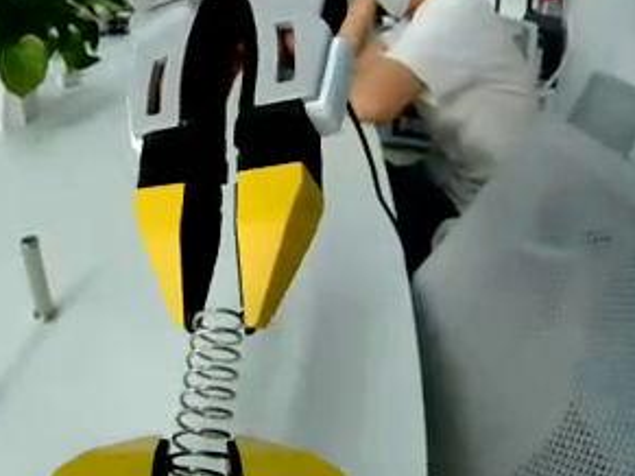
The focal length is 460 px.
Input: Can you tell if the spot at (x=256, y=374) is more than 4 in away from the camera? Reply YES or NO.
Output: YES
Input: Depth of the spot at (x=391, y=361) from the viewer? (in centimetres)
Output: 27.5 cm
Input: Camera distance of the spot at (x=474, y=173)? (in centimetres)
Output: 95.5 cm
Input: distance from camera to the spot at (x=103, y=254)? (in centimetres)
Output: 32.6 cm
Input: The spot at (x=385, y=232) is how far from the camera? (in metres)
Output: 0.417 m
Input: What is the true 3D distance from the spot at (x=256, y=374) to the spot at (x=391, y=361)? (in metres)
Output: 0.084 m
